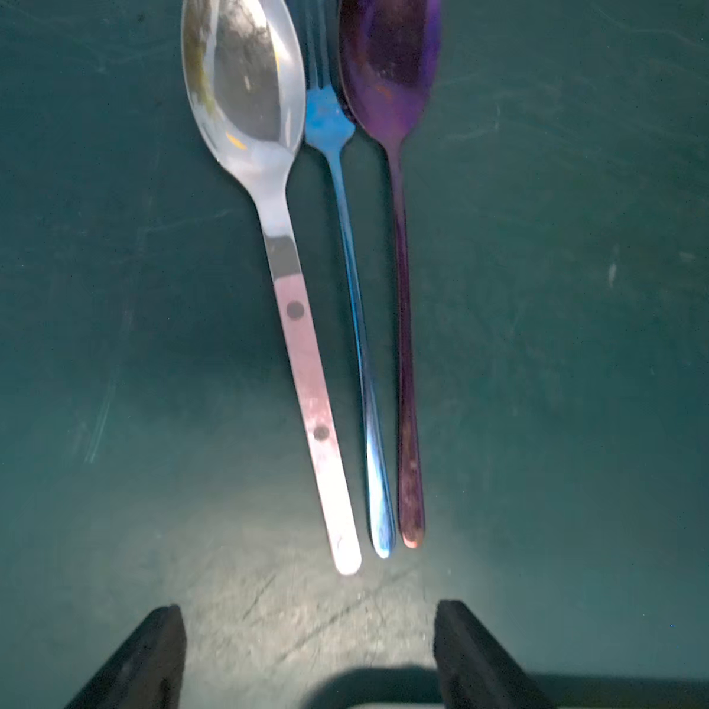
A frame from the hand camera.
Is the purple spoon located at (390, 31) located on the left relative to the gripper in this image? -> No
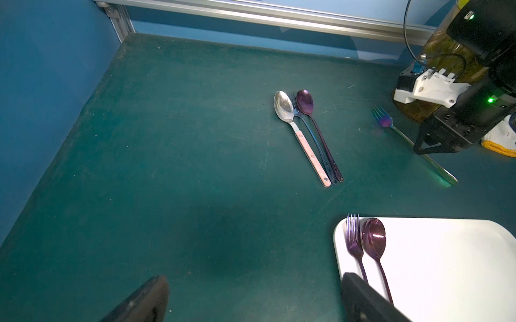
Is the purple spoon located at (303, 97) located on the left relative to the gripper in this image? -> No
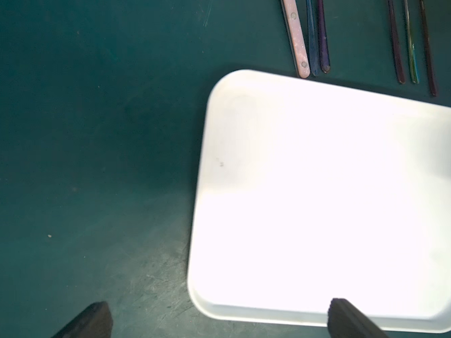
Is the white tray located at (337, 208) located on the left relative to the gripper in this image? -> No
